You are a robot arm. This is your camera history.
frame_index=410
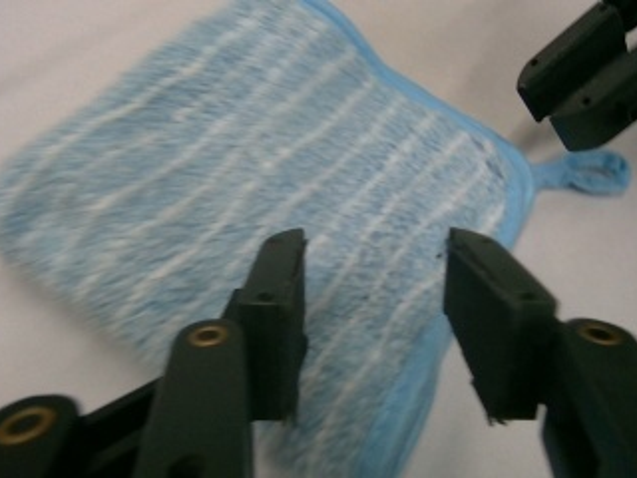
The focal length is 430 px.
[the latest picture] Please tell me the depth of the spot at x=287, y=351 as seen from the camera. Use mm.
It's roughly 75 millimetres from the lens.
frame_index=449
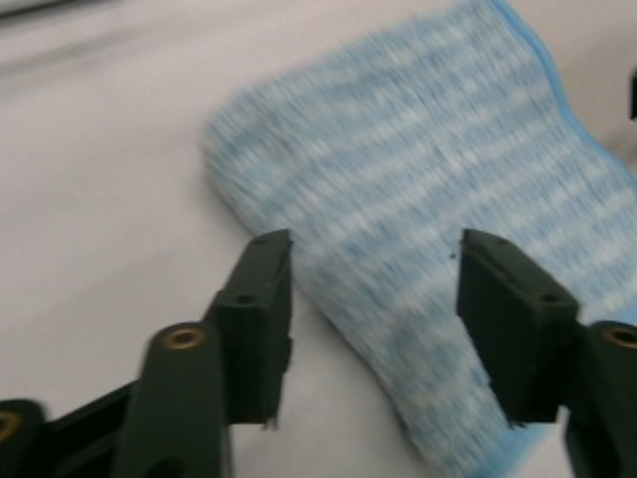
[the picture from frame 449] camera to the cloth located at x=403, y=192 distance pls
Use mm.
Approximately 161 millimetres.
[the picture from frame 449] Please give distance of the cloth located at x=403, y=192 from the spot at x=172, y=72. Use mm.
Somewhere around 110 millimetres.
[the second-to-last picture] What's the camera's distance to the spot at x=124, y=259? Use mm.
About 141 millimetres from the camera.
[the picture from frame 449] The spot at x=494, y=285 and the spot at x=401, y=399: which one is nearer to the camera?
The spot at x=494, y=285 is nearer the lens.
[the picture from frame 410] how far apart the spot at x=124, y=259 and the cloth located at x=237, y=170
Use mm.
Around 51 millimetres, point to point.
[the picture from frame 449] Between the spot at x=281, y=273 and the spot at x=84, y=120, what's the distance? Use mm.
They're about 127 millimetres apart.
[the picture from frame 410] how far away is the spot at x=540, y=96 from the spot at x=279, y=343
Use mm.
Looks like 146 millimetres.
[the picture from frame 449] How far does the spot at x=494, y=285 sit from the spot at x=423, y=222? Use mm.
It comes to 76 millimetres.
